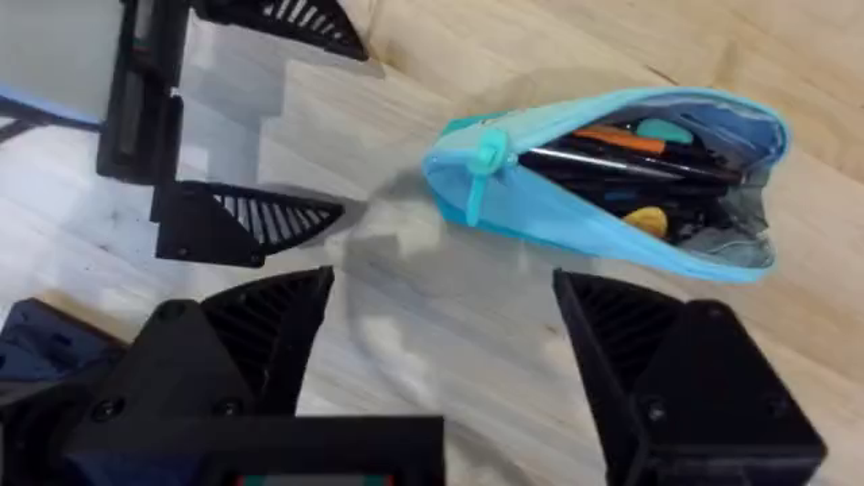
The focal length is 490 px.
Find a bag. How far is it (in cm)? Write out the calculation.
Position in the image: (496, 196)
Edge pixels: (445, 127), (761, 195)
Size in pixels = √((761 − 445)² + (195 − 127)²) = 323 px
True size ≈ 22.0 cm
Distance = focal length × true size ÷ size in pixels = 490 × 22.0 ÷ 323 = 33.4 cm
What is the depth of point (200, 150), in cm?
37.9
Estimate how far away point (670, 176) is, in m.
0.342
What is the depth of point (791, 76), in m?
0.373
